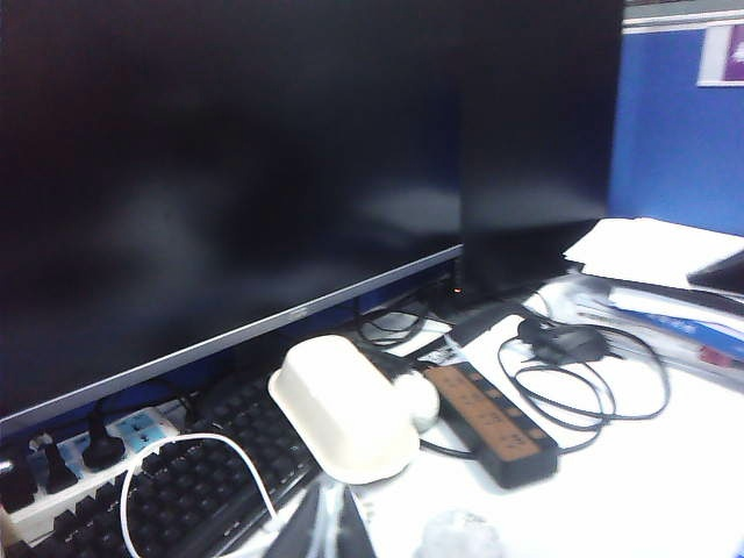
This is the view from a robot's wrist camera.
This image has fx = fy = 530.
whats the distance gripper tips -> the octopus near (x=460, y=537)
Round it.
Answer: roughly 0.36 m
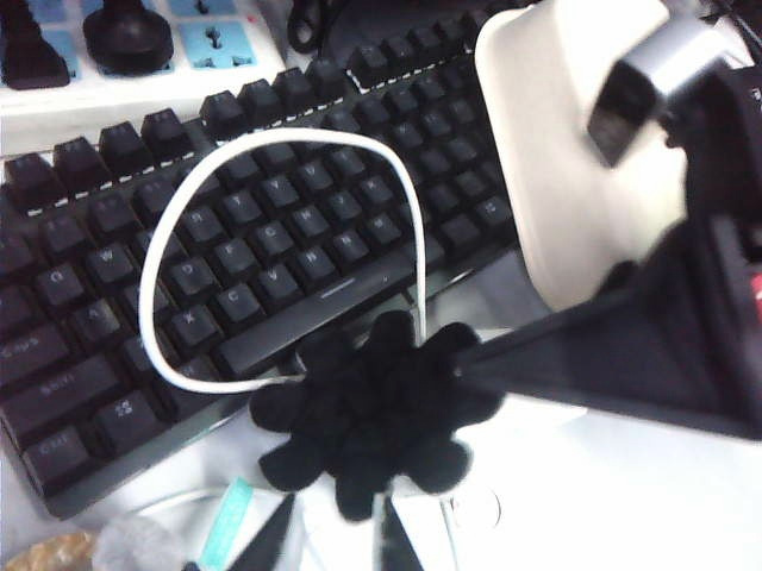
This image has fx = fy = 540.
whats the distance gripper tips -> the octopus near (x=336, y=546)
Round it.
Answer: roughly 0.15 m
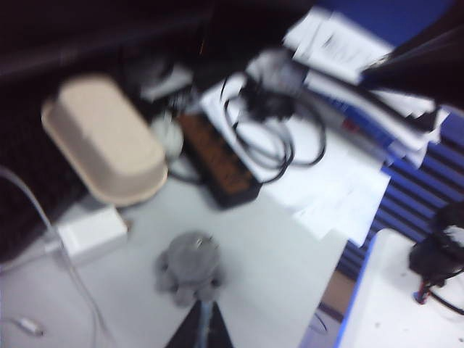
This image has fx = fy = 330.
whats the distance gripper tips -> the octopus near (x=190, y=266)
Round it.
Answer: roughly 0.29 m
